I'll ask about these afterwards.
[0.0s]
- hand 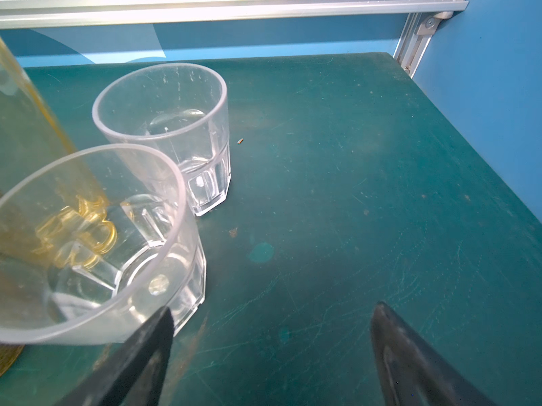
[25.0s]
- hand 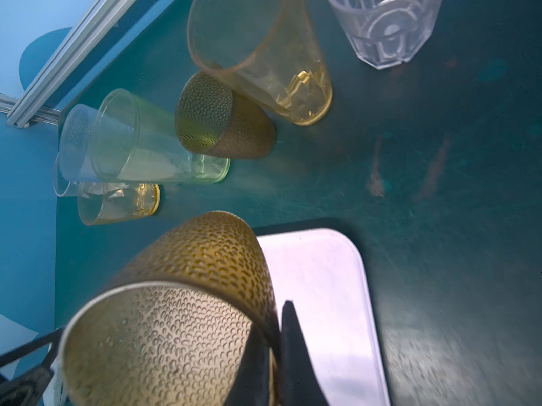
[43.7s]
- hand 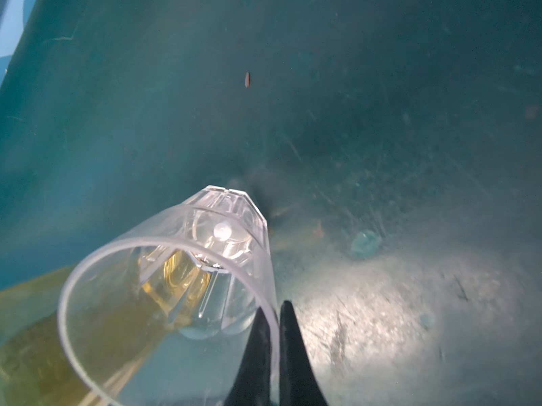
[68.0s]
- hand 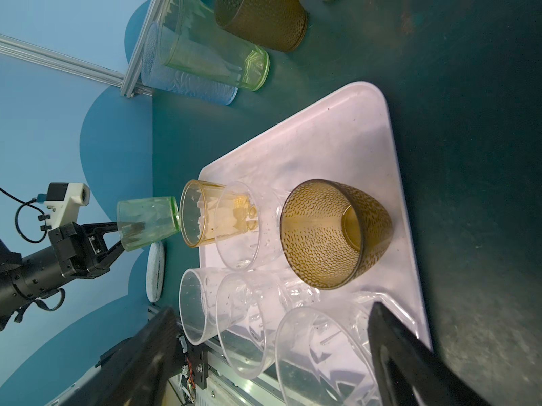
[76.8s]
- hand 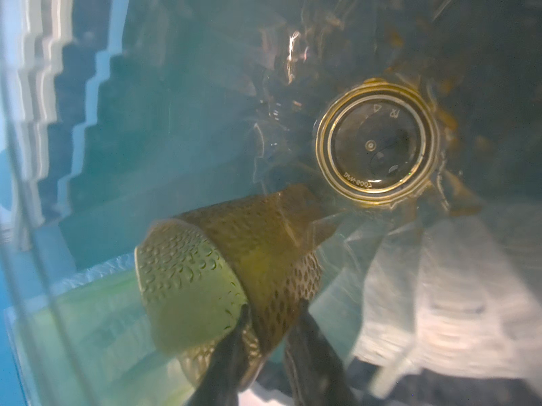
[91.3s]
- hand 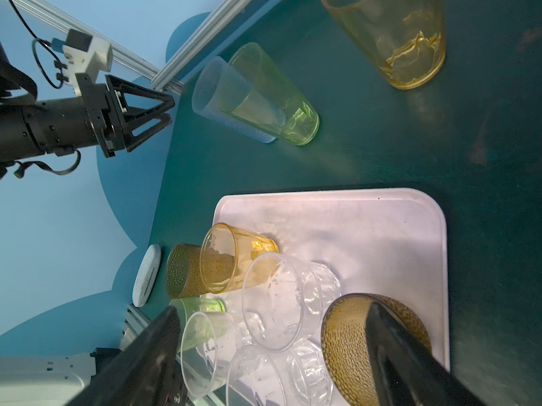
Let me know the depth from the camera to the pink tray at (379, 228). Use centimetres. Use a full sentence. The distance between the lens and the pink tray at (379, 228) is 25.8 centimeters.
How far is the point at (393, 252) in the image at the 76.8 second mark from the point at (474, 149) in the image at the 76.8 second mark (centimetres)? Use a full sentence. The segment joining the point at (393, 252) in the image at the 76.8 second mark and the point at (474, 149) in the image at the 76.8 second mark has a length of 6.3 centimeters.
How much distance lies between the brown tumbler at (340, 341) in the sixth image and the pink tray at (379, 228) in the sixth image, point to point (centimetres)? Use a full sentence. The distance separating the brown tumbler at (340, 341) in the sixth image and the pink tray at (379, 228) in the sixth image is roughly 11.7 centimeters.
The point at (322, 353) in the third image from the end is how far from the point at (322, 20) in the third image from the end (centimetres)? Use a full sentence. Going straight from the point at (322, 20) in the third image from the end to the point at (322, 353) in the third image from the end covers 32.9 centimeters.
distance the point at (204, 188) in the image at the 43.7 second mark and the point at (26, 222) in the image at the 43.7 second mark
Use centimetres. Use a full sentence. A straight line from the point at (204, 188) in the image at the 43.7 second mark to the point at (26, 222) in the image at the 43.7 second mark would be 31.7 centimeters long.
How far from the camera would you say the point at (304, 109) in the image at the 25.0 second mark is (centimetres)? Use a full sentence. Along the camera's viewing axis, the point at (304, 109) in the image at the 25.0 second mark is 21.7 centimeters out.
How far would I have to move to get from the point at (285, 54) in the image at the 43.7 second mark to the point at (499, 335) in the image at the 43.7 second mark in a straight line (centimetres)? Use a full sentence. The distance of the point at (285, 54) in the image at the 43.7 second mark from the point at (499, 335) in the image at the 43.7 second mark is about 19.0 centimeters.
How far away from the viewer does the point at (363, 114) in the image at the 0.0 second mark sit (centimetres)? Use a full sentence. Seen from the camera, the point at (363, 114) in the image at the 0.0 second mark lies at a depth of 27.9 centimeters.
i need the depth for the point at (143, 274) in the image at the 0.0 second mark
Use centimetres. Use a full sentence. Seen from the camera, the point at (143, 274) in the image at the 0.0 second mark lies at a depth of 8.6 centimeters.
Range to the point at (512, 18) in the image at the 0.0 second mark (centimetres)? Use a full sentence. Seen from the camera, the point at (512, 18) in the image at the 0.0 second mark lies at a depth of 24.5 centimeters.
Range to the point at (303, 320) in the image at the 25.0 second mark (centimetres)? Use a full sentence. The distance from the camera to the point at (303, 320) in the image at the 25.0 second mark is 25.4 centimeters.
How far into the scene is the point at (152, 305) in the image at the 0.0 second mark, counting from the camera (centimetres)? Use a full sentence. Relative to the camera, the point at (152, 305) in the image at the 0.0 second mark sits at a depth of 10.0 centimeters.
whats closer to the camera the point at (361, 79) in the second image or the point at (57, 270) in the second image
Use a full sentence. Between the point at (361, 79) in the second image and the point at (57, 270) in the second image, the lens is nearest to the point at (361, 79) in the second image.
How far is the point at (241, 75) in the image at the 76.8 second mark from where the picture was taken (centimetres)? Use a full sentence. The camera is separated from the point at (241, 75) in the image at the 76.8 second mark by 17.4 centimeters.
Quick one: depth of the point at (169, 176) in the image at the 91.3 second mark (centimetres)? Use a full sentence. Along the camera's viewing axis, the point at (169, 176) in the image at the 91.3 second mark is 72.2 centimeters out.
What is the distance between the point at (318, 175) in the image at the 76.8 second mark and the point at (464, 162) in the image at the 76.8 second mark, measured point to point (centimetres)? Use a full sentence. From the point at (318, 175) in the image at the 76.8 second mark to the point at (464, 162) in the image at the 76.8 second mark it is 7.5 centimeters.
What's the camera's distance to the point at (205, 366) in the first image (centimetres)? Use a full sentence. The camera is separated from the point at (205, 366) in the first image by 14.3 centimeters.
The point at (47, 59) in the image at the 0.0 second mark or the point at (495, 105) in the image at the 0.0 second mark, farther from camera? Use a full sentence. When the point at (47, 59) in the image at the 0.0 second mark and the point at (495, 105) in the image at the 0.0 second mark are compared by camera distance, the farther is the point at (47, 59) in the image at the 0.0 second mark.
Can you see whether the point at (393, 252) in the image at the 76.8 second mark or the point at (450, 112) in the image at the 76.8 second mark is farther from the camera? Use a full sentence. In terms of distance to the camera, between the point at (393, 252) in the image at the 76.8 second mark and the point at (450, 112) in the image at the 76.8 second mark the larger belongs to the point at (393, 252) in the image at the 76.8 second mark.
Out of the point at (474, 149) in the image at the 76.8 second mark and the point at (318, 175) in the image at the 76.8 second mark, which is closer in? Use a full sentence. Between the point at (474, 149) in the image at the 76.8 second mark and the point at (318, 175) in the image at the 76.8 second mark, the one that comes first in depth is the point at (474, 149) in the image at the 76.8 second mark.
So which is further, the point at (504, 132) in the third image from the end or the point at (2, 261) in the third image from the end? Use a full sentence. Between the point at (504, 132) in the third image from the end and the point at (2, 261) in the third image from the end, the more distant from the lens is the point at (2, 261) in the third image from the end.
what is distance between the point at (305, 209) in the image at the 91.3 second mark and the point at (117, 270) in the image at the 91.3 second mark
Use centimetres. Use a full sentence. The estimated distance from the point at (117, 270) in the image at the 91.3 second mark to the point at (305, 209) in the image at the 91.3 second mark is 66.8 centimeters.
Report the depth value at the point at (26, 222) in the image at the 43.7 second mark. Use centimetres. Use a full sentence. The point at (26, 222) in the image at the 43.7 second mark sits 31.4 centimeters from the camera.
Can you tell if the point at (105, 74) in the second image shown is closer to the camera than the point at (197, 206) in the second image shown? nope
